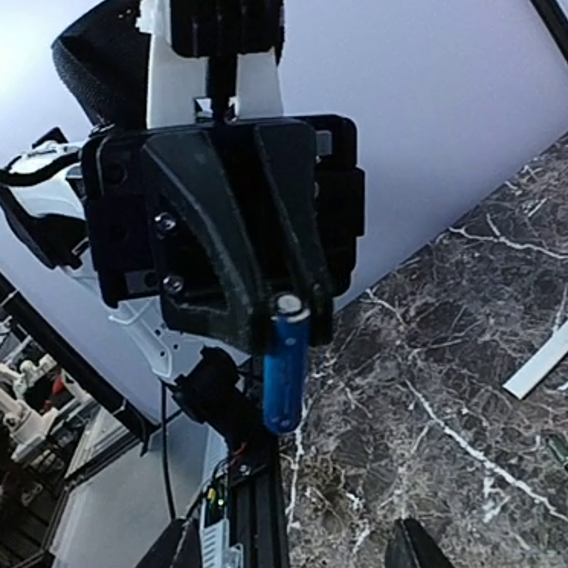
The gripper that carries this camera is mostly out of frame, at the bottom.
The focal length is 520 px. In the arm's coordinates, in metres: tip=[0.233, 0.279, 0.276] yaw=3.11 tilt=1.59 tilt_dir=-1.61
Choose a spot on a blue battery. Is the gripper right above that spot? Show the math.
Blue battery: at (286, 359)
Going straight down, the gripper lands: below the image
Error right in the image: about 0.010 m
Error up in the image: about 0.038 m
Image right, in the arm's axes = (cos(yaw), sin(yaw)) = (cos(3.11), sin(3.11)) = (-1.000, 0.032)
Image up, in the arm's axes = (-sin(yaw), cos(yaw)) = (-0.032, -1.000)
Move = error right * image right + error up * image up = 0.010 * (-1.000, 0.032) + 0.038 * (-0.032, -1.000) = (-0.011, -0.038) m
New position = tip + move = (0.233, 0.279) + (-0.011, -0.038) = (0.222, 0.241) m
Length of the move = sqrt((-0.011)^2 + (-0.038)^2) = 0.040 m
Lined up (within 0.02 m)? 0.040 >= 0.02, so no
